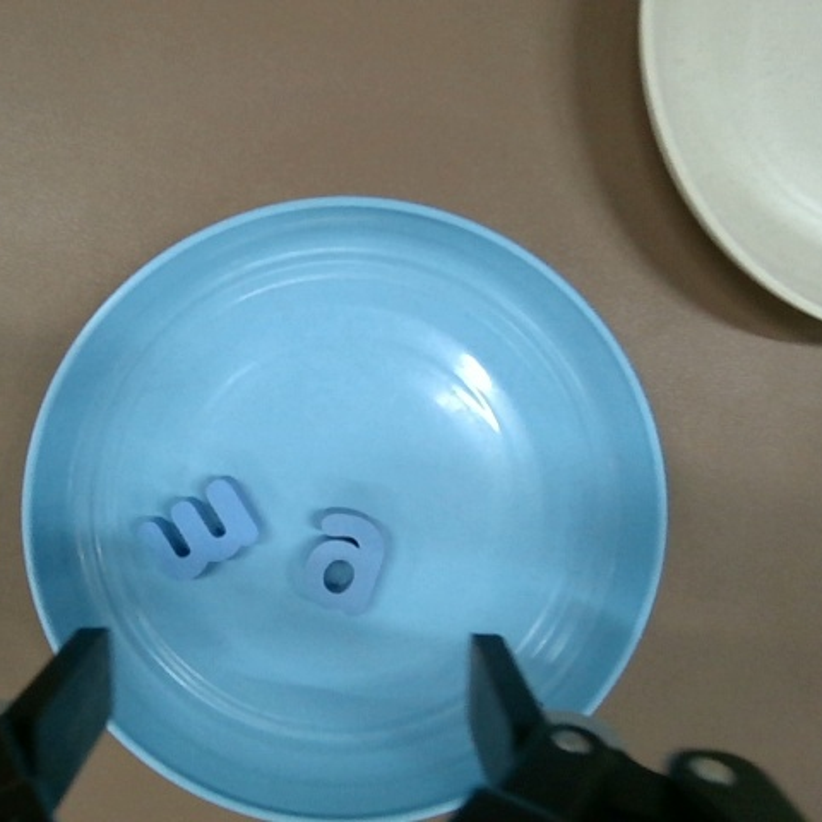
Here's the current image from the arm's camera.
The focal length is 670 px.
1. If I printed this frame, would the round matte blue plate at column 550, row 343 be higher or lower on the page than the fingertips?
Higher.
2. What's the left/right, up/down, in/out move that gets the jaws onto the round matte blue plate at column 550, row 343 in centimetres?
7.8cm right, 8.2cm up and 4.9cm forward.
